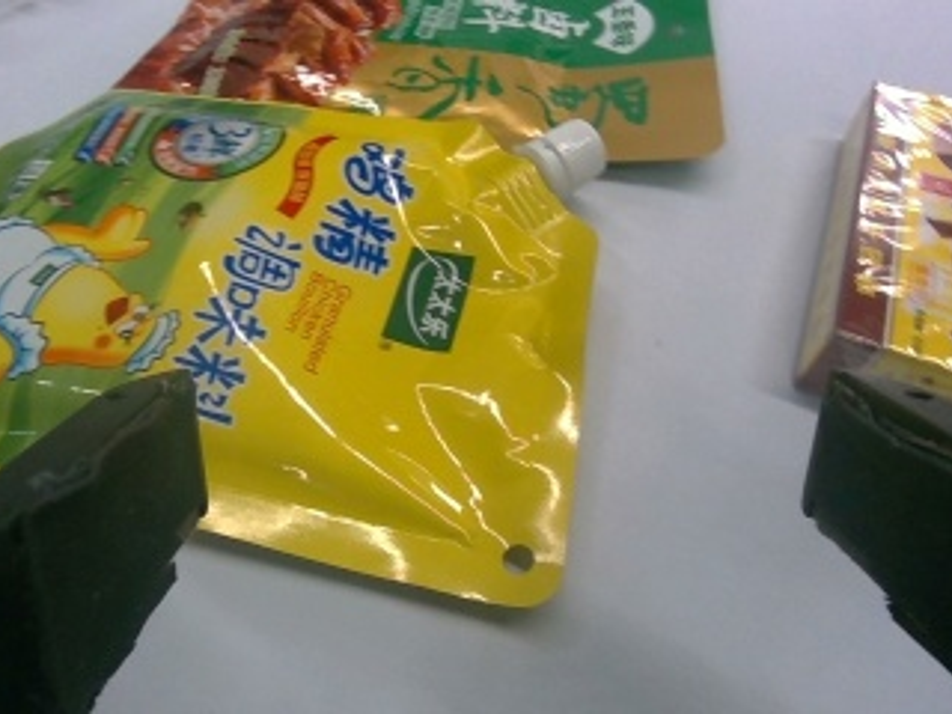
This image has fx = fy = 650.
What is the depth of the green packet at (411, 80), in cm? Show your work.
Real size ≈ 22.8 cm
Edges: (123, 80), (715, 80)
Apparent size = 715 - 123 = 592 px
Distance from the camera = focal length · real size / apparent size = 650 · 22.8 / 592 = 25.0 cm
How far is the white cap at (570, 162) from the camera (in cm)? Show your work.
Real size ≈ 2.0 cm
Edges: (548, 131), (584, 182)
Apparent size = √((584 - 548)² + (182 - 131)²) = 62 px
Distance from the camera = focal length · real size / apparent size = 650 · 2.0 / 62 = 21.0 cm
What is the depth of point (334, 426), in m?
0.153
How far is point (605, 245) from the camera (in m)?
0.204
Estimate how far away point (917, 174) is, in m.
0.188
